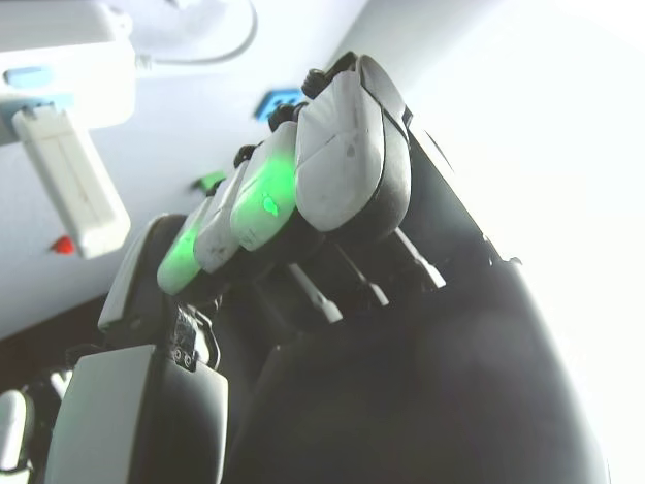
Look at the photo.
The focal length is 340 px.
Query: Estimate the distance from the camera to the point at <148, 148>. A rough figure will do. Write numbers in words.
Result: thirty-six centimetres
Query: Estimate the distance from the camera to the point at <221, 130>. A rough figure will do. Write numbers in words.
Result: forty-one centimetres
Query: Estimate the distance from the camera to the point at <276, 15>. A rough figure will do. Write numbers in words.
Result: twenty-eight centimetres
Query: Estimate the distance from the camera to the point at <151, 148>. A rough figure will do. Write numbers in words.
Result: thirty-seven centimetres
